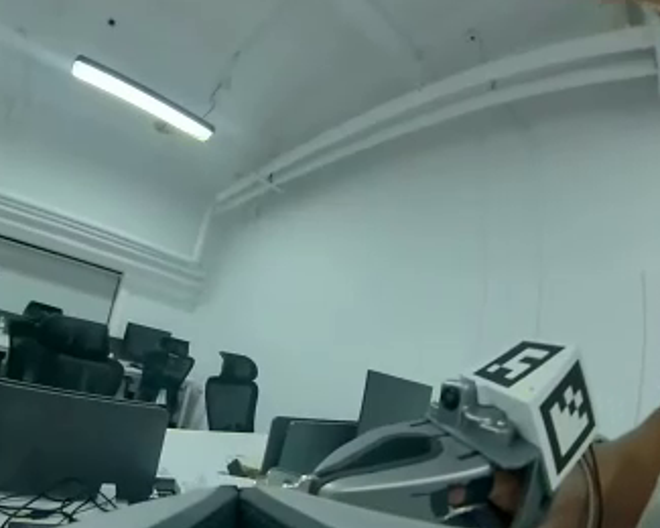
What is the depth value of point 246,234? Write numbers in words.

Three hundred fifty centimetres.

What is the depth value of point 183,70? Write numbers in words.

Two hundred forty-one centimetres.

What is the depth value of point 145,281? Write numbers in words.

Three hundred thirty-five centimetres.

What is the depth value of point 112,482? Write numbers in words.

Forty-four centimetres.

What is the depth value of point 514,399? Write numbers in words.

Seventeen centimetres.

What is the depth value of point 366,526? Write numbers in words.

Six centimetres.

